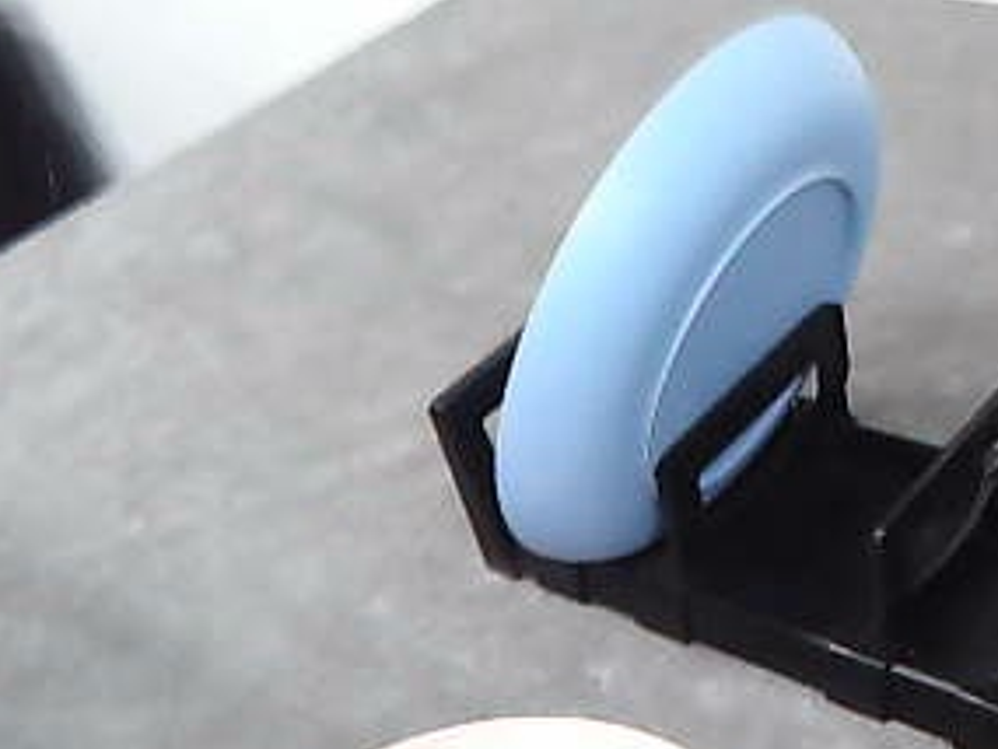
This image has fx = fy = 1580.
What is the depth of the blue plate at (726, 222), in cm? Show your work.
Physical span ≈ 18.5 cm
Edges: (505, 513), (856, 63)
Apparent span = √((856 − 505)² + (513 − 63)²) = 571 px
Depth = focal length × physical span / apparent span = 1580 × 18.5 / 571 = 51.2 cm
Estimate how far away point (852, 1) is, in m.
0.950
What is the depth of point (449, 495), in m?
0.653
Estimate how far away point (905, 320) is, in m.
0.684
